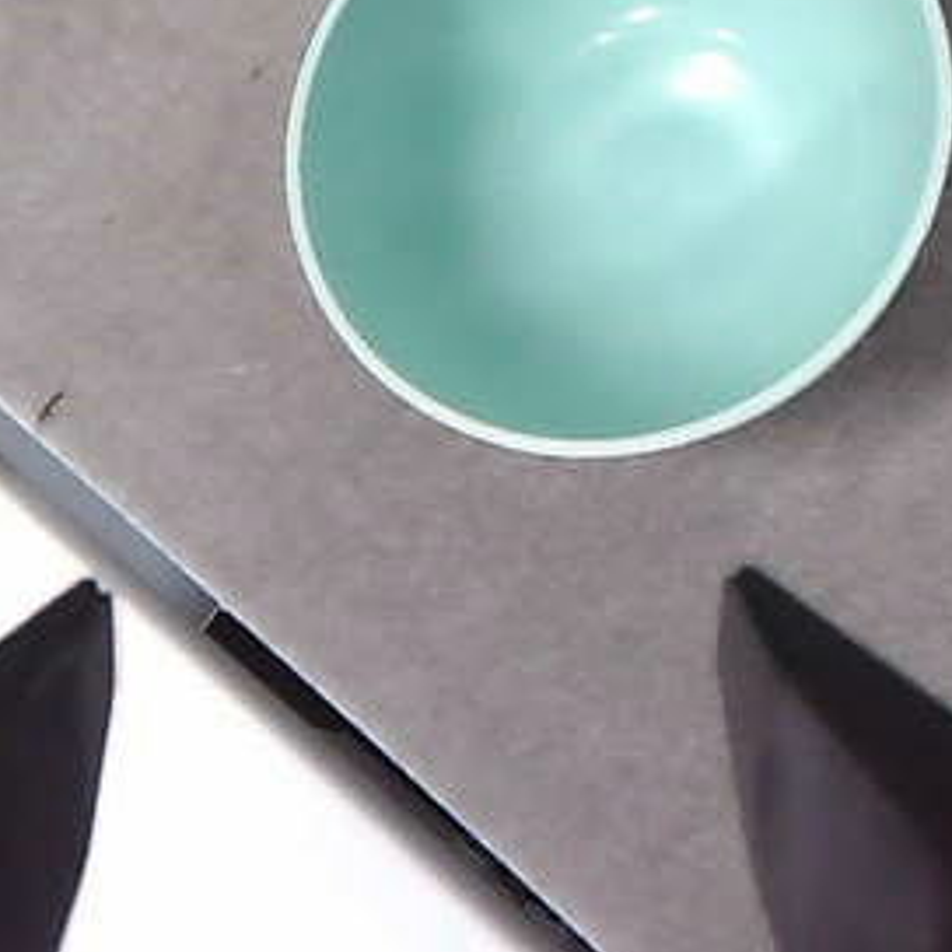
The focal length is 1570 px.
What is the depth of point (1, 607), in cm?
35.4
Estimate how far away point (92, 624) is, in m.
0.12
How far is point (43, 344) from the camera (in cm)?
37.0
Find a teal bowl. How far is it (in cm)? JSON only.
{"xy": [628, 103], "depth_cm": 33.4}
